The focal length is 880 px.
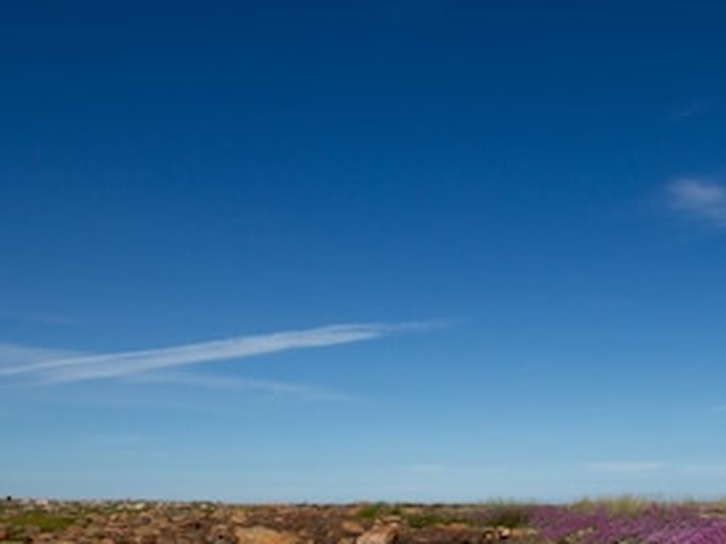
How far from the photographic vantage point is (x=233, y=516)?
67.5m

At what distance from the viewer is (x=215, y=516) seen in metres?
66.2

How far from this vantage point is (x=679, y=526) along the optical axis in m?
39.0

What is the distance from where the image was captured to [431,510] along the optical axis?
7637cm

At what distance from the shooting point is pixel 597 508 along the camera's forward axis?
5865cm

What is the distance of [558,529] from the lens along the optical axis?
53.7 meters

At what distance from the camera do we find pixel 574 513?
58244mm
